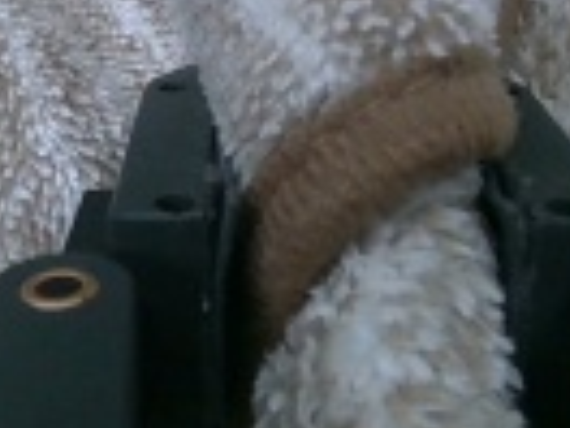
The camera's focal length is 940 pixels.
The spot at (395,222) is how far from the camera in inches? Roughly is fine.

Around 3 inches.

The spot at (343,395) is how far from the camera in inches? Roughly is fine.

Around 3 inches.

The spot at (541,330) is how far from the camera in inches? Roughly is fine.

Around 3 inches.

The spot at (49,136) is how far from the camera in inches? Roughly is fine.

Around 4 inches.

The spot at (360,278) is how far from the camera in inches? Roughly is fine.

Around 3 inches.

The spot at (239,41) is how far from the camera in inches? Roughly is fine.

Around 4 inches.

